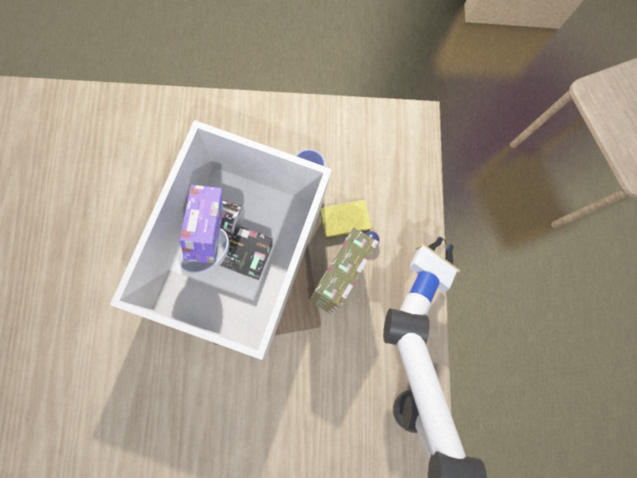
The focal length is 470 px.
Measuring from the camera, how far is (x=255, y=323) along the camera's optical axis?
1.092 m

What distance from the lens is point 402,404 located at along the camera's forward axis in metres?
1.044

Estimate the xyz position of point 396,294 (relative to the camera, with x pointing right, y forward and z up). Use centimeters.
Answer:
(18.8, 113.4, -13.4)

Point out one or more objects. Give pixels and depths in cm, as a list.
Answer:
- sponge (345, 219): 114.0 cm
- box (201, 224): 89.0 cm

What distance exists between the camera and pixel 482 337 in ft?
5.970

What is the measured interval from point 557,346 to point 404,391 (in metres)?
1.061

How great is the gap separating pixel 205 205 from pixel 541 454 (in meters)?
1.592

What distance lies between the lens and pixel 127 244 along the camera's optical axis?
1.115 metres

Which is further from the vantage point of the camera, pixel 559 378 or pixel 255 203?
pixel 559 378

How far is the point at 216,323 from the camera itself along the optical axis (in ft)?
3.564

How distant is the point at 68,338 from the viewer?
1.058m

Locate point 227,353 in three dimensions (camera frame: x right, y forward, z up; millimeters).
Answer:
(-210, 1076, -263)

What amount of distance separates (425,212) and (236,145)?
1.662 feet

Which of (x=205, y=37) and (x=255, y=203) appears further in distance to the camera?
(x=205, y=37)

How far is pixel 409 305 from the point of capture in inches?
36.38

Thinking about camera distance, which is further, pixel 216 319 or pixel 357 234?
pixel 216 319

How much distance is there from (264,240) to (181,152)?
268mm

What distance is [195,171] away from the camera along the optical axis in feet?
3.428
